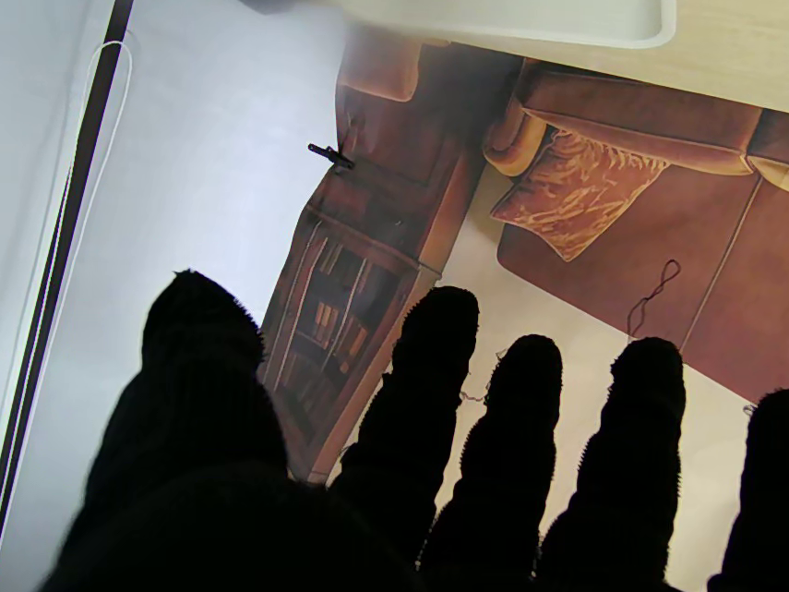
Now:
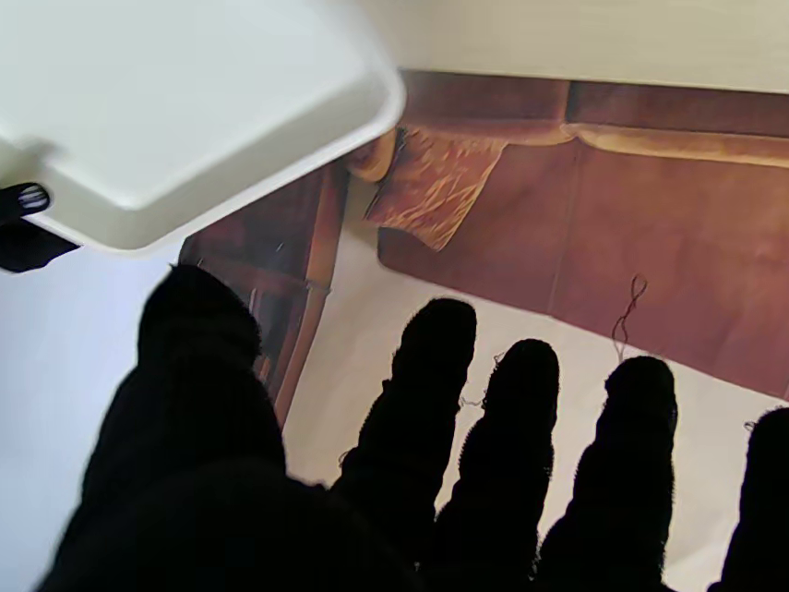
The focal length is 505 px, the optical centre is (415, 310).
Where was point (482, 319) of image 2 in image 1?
[600, 344]
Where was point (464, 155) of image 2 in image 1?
[617, 168]
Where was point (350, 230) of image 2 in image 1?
[473, 221]
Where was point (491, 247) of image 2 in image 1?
[627, 272]
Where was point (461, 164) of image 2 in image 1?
[611, 177]
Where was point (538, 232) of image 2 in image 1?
[687, 266]
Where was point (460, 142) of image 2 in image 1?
[615, 153]
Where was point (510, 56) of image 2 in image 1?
[721, 74]
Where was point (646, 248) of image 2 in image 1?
out of view
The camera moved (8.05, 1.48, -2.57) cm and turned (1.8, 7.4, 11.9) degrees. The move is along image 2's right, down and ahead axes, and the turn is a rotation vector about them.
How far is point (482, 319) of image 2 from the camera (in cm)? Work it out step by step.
Match in image 1: (600, 344)
Lens distortion: small
Without the rotation = (600, 344) rotated by (-1.8, -7.4, -11.9) degrees = (534, 327)
Disparity in x = 534 - 482 = 52 px
Pixels from centre = 534 - 415 = 119 px
Depth = (focal length * move right - pixels from centre * move ahead) / disparity = (505 * 8.05 - 119 * (-2.57)) / 52 = (4065.25 - (-305.83)) / 52 = 4371.08 / 52 = 84.1 cm
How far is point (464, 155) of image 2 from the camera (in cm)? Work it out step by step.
Match in image 1: (617, 168)
Lens distortion: small
Without the rotation = (617, 168) rotated by (-1.8, -7.4, -11.9) degrees = (514, 160)
Disparity in x = 514 - 464 = 50 px
Pixels from centre = 514 - 415 = 99 px
Depth = (focal length * move right - pixels from centre * move ahead) / disparity = (505 * 8.05 - 99 * (-2.57)) / 50 = (4065.25 - (-254.43)) / 50 = 4319.68 / 50 = 86.4 cm
